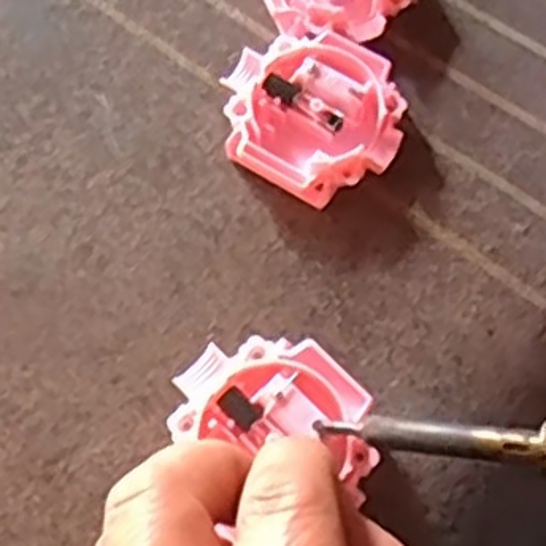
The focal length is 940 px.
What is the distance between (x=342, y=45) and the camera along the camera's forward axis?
0.948 feet

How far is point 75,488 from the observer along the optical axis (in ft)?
0.844

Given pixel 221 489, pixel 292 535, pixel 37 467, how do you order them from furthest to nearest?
pixel 37 467 > pixel 221 489 > pixel 292 535

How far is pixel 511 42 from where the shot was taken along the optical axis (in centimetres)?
30.5

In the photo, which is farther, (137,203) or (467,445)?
(137,203)

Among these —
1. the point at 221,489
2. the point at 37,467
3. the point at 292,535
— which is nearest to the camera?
the point at 292,535

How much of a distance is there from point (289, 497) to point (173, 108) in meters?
0.142

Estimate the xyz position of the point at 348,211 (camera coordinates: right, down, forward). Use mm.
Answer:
(23, -19, 284)

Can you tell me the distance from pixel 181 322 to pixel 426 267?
0.240ft

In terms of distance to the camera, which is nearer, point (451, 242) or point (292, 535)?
point (292, 535)

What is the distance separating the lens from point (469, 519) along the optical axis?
26.1 cm

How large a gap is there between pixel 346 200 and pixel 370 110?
2.8 centimetres

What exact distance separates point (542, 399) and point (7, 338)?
5.99 inches

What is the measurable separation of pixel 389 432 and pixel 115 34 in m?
0.158

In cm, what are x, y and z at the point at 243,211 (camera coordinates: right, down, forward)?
(-0.9, -1.9, 28.4)

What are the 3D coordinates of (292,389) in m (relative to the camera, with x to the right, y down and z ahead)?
(0.005, 0.030, 0.252)

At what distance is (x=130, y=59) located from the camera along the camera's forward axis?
30.1 centimetres

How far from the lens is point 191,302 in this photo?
0.901ft

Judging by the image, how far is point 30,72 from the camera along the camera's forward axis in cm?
29.9

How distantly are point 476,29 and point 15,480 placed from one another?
0.652ft

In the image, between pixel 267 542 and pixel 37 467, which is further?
pixel 37 467

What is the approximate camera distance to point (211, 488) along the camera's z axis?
0.211 metres

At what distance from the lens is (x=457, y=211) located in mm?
284
